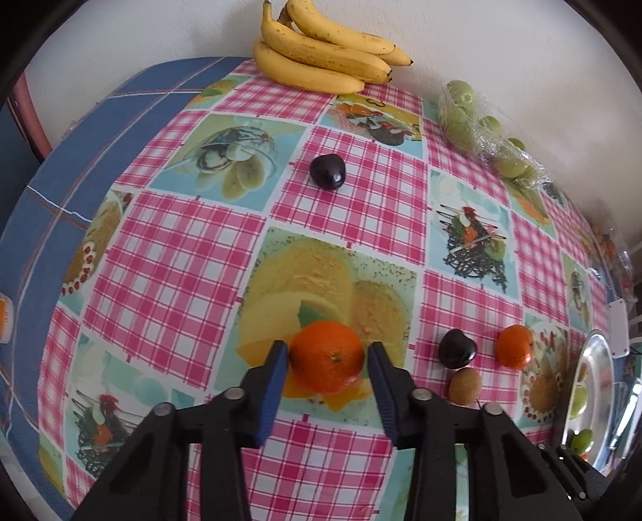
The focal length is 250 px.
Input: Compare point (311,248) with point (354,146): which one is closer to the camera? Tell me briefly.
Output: point (311,248)
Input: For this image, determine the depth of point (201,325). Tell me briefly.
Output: Maybe 0.139 meters.
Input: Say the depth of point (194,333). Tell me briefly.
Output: The camera is 0.137 meters from point (194,333).
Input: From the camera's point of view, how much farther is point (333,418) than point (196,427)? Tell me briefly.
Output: Looks like 0.070 meters.
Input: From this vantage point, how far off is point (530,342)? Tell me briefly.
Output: Around 0.139 meters.
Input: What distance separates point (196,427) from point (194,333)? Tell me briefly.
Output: They're about 0.085 meters apart.
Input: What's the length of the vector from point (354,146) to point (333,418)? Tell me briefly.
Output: About 0.230 meters apart.
